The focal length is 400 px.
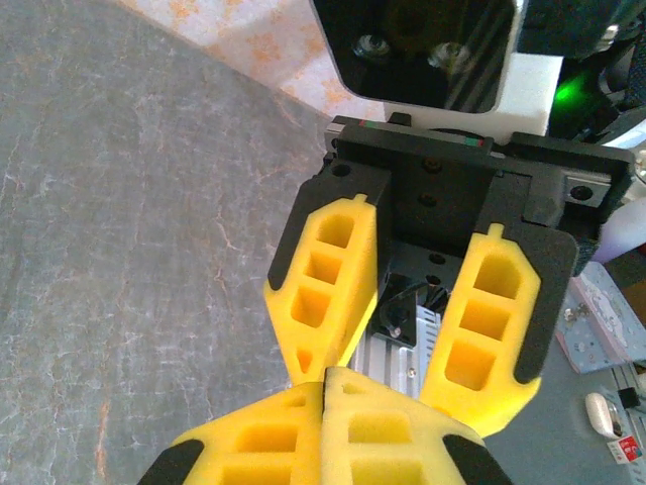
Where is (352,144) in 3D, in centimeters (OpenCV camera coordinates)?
(1.2, -3.3, 13.5)

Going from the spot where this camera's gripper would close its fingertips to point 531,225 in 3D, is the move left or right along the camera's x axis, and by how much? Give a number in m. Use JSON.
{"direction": "right", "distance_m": 0.057}

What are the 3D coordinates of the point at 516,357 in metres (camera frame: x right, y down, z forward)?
(0.049, 0.028, 0.098)

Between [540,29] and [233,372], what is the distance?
0.364m

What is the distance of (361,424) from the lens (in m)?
0.071

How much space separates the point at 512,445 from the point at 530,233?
0.503m

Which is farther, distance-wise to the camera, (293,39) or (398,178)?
(293,39)

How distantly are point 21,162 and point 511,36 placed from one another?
1.503 ft

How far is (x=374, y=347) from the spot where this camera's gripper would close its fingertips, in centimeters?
40.1

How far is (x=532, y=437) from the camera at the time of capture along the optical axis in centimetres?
52.1

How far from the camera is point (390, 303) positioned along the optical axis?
514 millimetres

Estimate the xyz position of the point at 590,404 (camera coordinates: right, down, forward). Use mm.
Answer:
(426, 251, 613)

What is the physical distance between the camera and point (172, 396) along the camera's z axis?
0.343 m

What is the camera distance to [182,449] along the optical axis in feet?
0.203

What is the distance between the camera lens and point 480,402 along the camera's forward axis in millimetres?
96

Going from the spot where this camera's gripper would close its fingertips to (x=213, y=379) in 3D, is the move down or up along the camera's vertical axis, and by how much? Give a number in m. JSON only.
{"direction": "down", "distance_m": 0.092}

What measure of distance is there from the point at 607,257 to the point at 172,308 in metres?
0.749

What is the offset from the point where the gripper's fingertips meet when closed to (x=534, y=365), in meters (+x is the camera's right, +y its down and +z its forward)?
(0.051, -0.005, 0.002)

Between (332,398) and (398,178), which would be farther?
(398,178)

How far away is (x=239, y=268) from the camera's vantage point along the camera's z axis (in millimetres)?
447

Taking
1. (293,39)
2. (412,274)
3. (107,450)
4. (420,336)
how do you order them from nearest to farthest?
(412,274) → (107,450) → (420,336) → (293,39)

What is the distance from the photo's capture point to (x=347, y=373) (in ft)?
0.295

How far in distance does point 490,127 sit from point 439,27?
0.181ft

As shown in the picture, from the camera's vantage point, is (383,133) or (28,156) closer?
(383,133)

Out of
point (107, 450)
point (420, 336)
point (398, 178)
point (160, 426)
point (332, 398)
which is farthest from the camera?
point (420, 336)

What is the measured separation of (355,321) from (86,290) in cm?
31.6

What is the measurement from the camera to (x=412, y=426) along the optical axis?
67 millimetres
